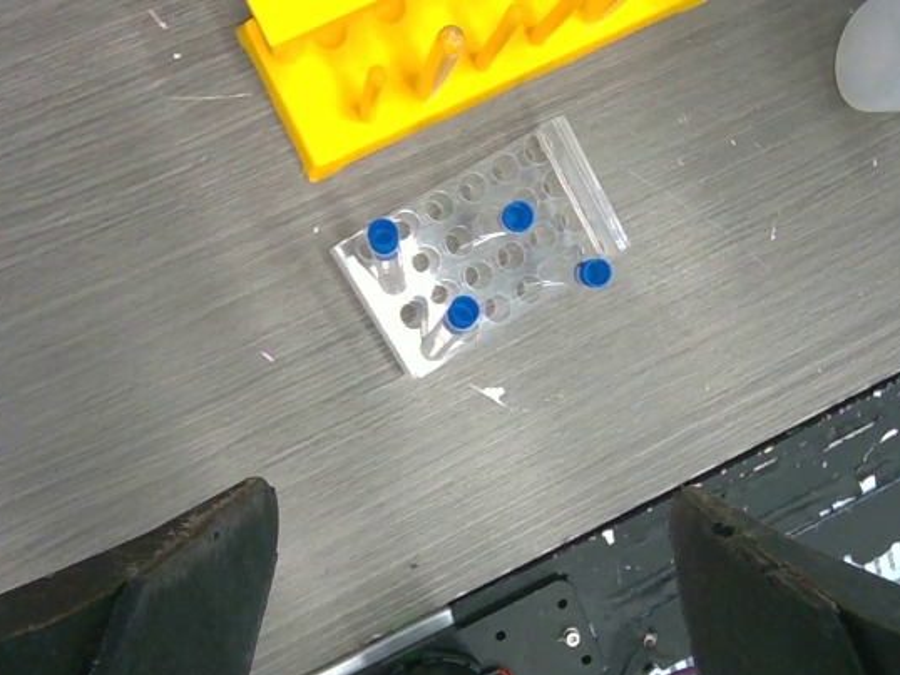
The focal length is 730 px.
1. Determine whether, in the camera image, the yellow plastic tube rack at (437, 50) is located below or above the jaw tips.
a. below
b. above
b
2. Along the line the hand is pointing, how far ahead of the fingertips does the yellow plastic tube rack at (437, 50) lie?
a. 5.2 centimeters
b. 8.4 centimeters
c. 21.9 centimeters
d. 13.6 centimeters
c
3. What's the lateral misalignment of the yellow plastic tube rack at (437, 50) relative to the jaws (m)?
left: 0.016 meters
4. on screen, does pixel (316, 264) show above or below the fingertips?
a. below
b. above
b
